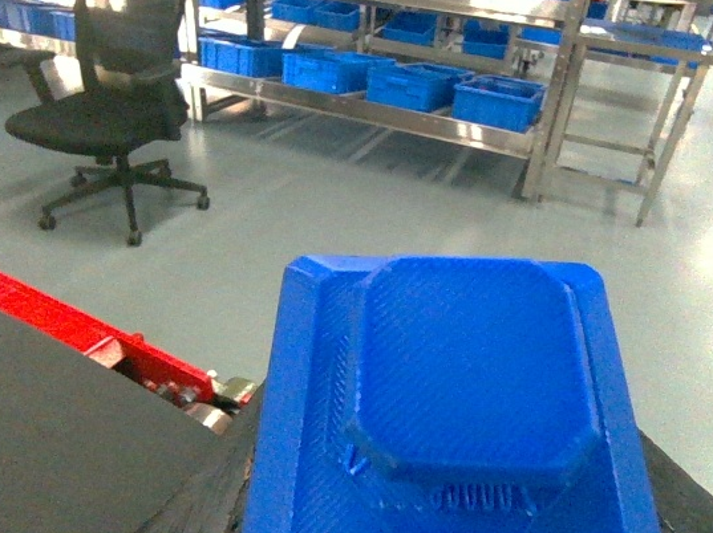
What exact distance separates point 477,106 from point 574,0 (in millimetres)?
566

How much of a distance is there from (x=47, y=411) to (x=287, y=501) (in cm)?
42.8

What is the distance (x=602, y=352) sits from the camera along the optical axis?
0.069 metres

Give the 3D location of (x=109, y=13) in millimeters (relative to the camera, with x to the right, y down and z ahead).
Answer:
(-961, -990, 2122)

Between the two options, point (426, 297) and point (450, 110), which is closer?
point (426, 297)

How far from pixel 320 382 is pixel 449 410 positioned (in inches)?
0.64

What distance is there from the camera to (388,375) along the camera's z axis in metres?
0.063

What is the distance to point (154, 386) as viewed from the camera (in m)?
0.480

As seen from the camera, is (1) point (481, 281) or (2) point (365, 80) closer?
(1) point (481, 281)

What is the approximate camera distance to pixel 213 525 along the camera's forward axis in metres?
0.062

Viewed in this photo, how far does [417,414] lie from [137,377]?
48.0cm

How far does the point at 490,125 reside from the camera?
242.5 centimetres

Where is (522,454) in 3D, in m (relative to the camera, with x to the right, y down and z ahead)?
(0.019, 0.021, 0.059)

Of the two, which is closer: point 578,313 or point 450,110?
point 578,313

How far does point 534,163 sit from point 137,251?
1.799m

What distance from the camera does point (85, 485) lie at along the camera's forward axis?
1.206ft

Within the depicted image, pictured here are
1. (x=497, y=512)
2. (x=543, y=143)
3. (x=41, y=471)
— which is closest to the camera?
(x=497, y=512)

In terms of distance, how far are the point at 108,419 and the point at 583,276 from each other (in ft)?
1.374

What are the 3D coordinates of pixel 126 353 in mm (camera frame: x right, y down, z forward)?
(-205, 78, 490)

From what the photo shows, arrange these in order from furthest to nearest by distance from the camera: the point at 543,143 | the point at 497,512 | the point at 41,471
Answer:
the point at 543,143 > the point at 41,471 > the point at 497,512

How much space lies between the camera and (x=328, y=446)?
64mm

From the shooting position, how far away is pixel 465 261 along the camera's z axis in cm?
7.3

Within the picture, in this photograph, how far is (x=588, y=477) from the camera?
6.4cm
